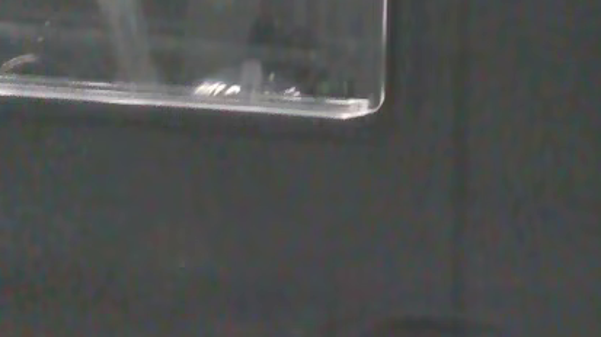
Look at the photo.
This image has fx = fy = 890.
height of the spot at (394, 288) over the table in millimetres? 0 mm
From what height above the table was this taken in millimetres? 304 mm
